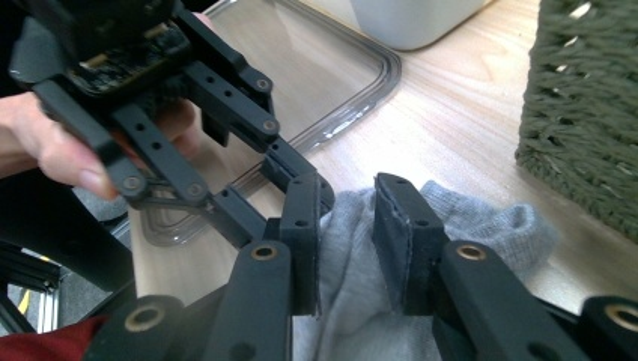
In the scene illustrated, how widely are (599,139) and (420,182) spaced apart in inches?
2.83

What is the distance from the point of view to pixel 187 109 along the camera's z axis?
0.170 meters

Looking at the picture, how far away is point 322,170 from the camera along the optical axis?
191 millimetres

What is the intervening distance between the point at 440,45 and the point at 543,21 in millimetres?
127

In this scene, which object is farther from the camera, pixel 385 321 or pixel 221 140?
pixel 221 140

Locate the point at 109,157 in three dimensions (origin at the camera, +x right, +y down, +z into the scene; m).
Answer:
(-0.077, -0.008, 0.119)

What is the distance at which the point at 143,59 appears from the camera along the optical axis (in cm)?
13.3

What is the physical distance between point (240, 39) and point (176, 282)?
248 millimetres

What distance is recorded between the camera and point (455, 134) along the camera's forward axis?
0.170 metres

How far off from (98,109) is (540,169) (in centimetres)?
18.0

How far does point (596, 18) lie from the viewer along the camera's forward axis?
0.082 metres

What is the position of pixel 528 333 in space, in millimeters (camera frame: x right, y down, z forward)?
(30, 22, 46)

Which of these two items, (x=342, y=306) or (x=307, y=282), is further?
(x=342, y=306)

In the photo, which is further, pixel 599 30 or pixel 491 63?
pixel 491 63

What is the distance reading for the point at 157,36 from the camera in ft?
0.455

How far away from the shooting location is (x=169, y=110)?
16.3cm

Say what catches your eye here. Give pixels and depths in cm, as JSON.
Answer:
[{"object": "sock", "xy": [482, 226], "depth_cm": 11.3}]

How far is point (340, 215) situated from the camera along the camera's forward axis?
0.123 metres
